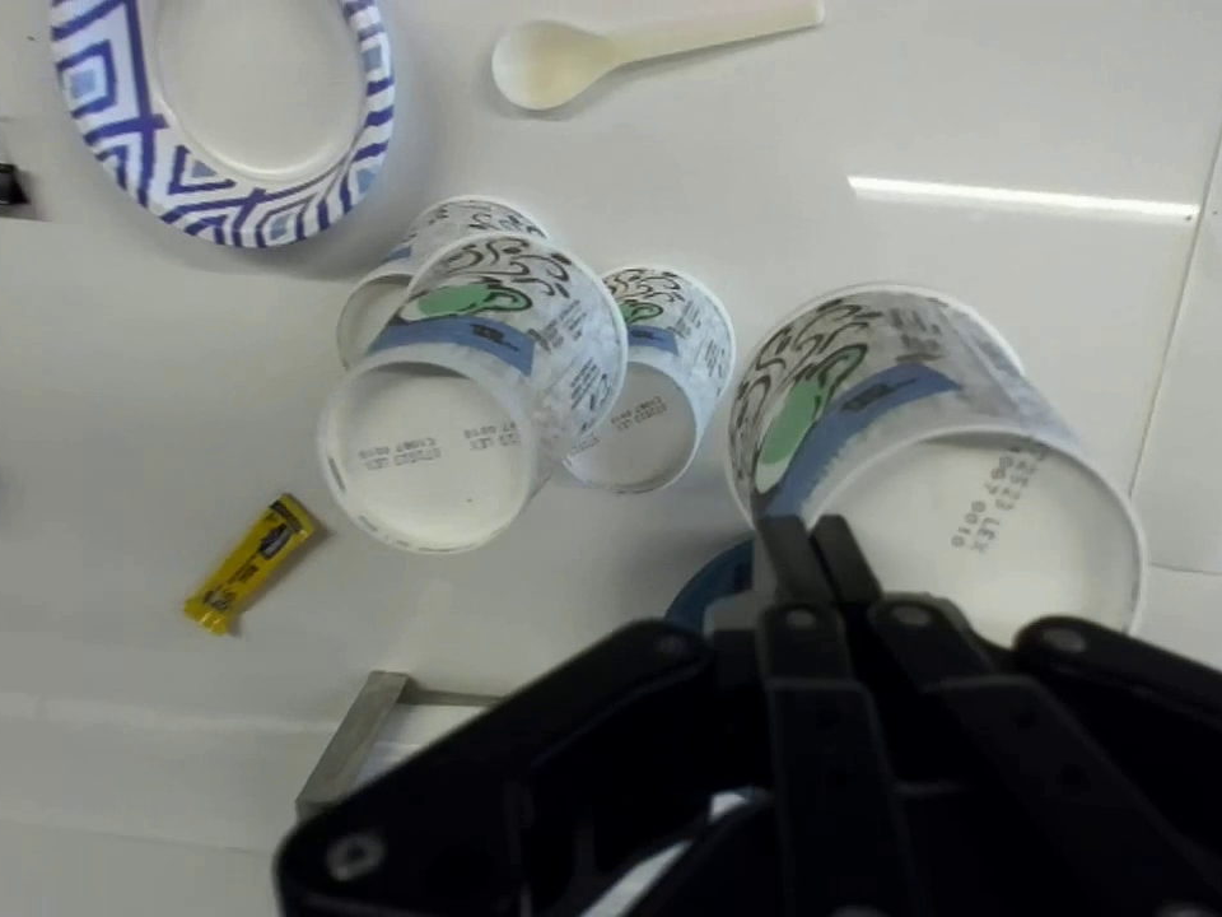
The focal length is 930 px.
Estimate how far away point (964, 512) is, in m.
0.18
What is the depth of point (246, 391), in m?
0.51
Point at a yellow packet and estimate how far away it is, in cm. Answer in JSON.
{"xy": [284, 526], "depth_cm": 53.2}
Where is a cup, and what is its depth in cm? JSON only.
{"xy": [483, 386], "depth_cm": 24.3}
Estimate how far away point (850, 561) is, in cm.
14.9
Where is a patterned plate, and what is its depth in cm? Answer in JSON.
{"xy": [233, 212], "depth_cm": 44.0}
